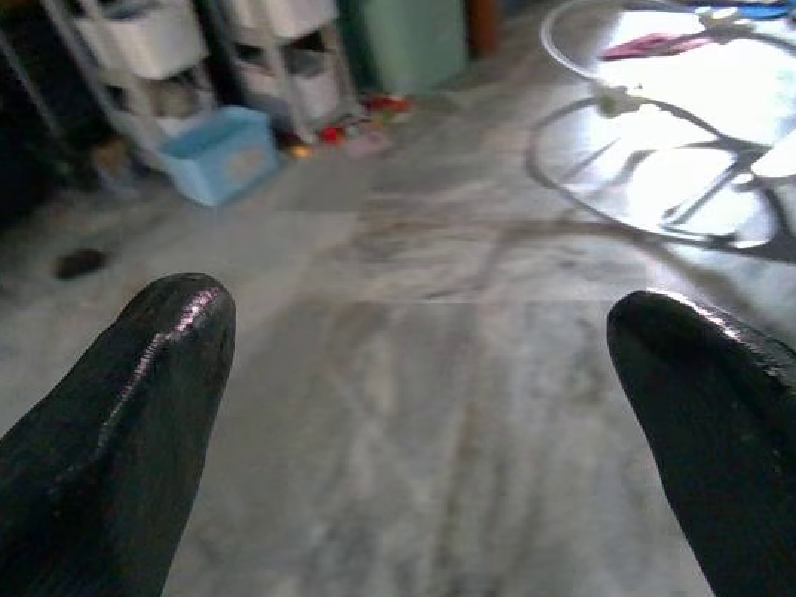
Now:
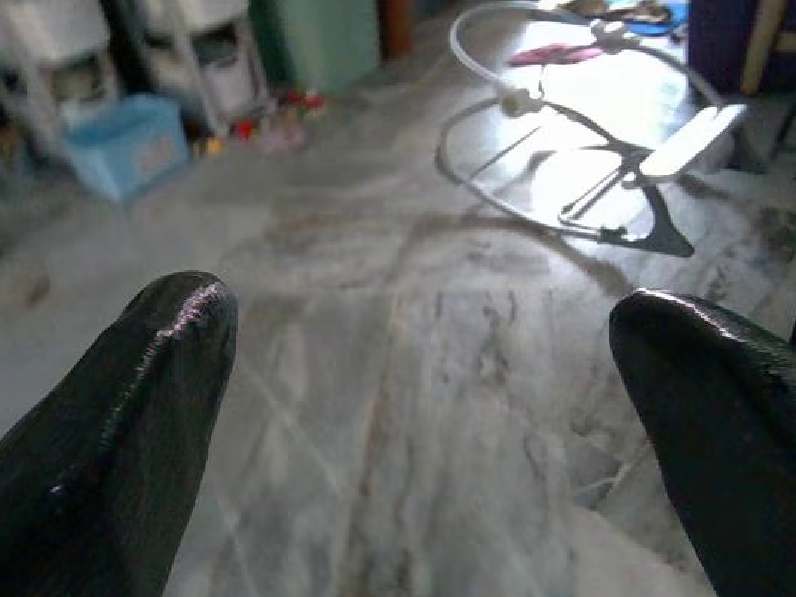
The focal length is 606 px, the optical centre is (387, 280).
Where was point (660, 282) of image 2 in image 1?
[777, 294]
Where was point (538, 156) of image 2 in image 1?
[636, 156]
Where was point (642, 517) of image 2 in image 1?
hidden
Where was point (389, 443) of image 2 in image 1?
[477, 460]
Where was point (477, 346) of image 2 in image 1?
[570, 361]
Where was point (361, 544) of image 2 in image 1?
[448, 566]
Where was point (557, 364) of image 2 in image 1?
hidden
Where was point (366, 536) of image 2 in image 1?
[453, 558]
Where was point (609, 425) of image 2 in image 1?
hidden
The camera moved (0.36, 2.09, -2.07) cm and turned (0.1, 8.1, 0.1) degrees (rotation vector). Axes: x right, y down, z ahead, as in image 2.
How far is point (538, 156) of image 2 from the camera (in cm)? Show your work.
In image 1: (636, 156)
Lens distortion: small
With the camera's turn undone = (636, 156) rotated by (-0.1, -8.1, -0.1) degrees = (540, 162)
Parallax in y = 162 - 156 = 6 px, too small to triangulate
Estimated depth ≈ 154.8 cm
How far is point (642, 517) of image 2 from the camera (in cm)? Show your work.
In image 1: hidden, so can't triangulate
Estimated depth ≈ 80.5 cm
